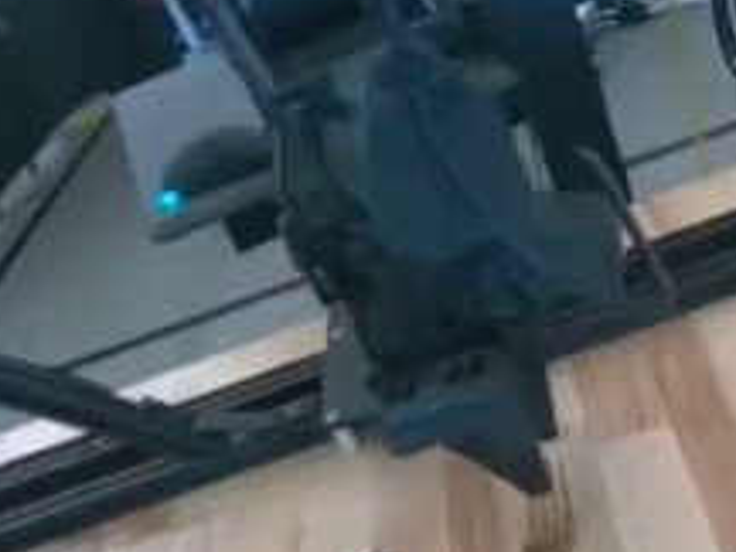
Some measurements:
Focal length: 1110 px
Q1. What is the distance between the camera and pixel (90, 86)? Use millimeters. Return JSON.
A1. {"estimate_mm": 4525}

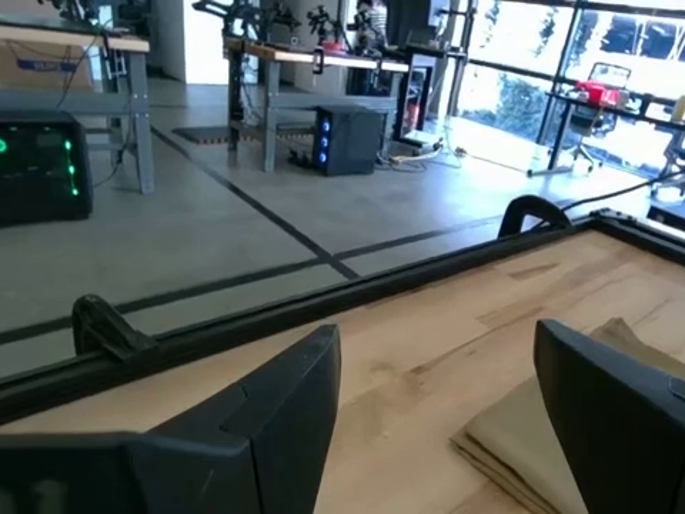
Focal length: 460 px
Q2. What is the distance between the camera and pixel (517, 92)? Use millimeters. Return JSON.
A2. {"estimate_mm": 4515}

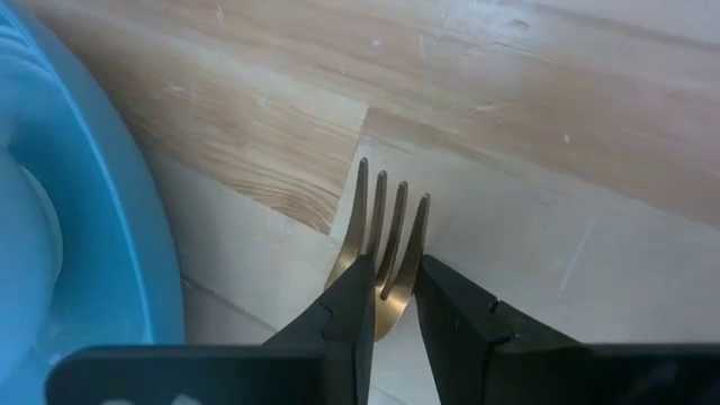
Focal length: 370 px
Q3. What is the distance between the camera and pixel (528, 60)? Use millimeters. Return JSON.
A3. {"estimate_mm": 90}

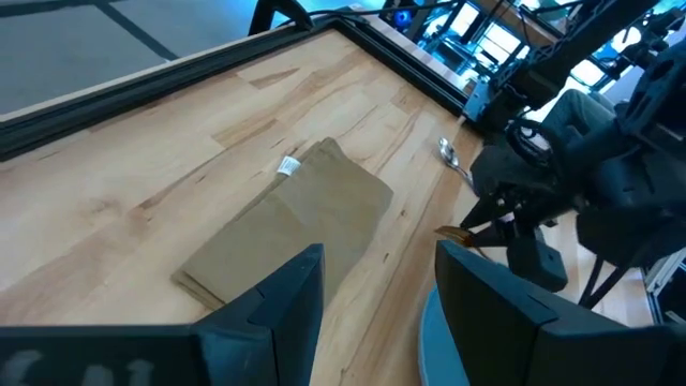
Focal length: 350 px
Q4. What is the distance between the camera and pixel (32, 32)? Use millimeters. Return JSON.
A4. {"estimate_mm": 1454}

